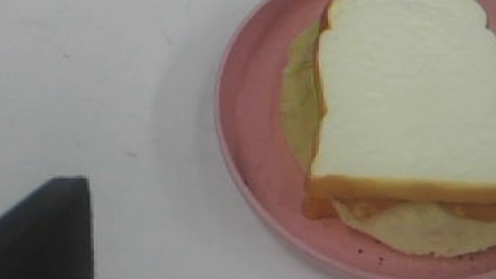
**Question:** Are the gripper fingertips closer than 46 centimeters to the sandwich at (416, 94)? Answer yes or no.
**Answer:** Yes.

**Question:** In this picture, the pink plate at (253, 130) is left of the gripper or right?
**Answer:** Left.

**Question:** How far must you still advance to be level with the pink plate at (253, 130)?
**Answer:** 0.278 meters.

